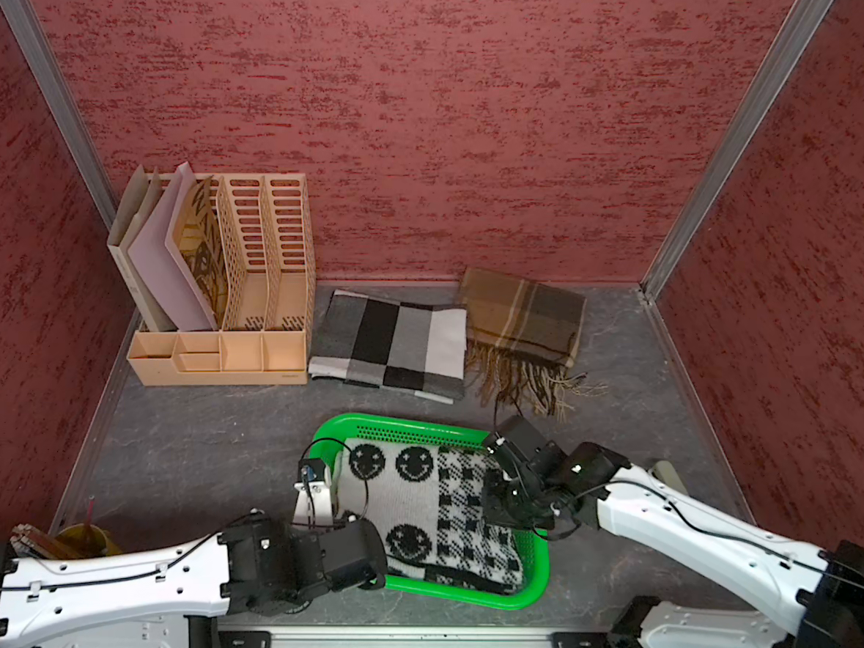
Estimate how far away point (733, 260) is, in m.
0.997
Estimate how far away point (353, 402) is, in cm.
103.2
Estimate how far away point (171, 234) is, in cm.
89.5
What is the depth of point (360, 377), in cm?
103.8
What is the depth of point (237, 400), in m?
1.035
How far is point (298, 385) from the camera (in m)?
1.051
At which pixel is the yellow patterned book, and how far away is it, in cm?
(198, 243), 101.1 cm
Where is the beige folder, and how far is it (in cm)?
(152, 318), 99.3 cm
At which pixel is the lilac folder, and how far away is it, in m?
(173, 292), 1.004 m
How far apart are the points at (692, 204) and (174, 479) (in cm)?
112.7
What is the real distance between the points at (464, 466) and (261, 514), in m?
0.385
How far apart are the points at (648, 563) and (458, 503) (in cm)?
32.6
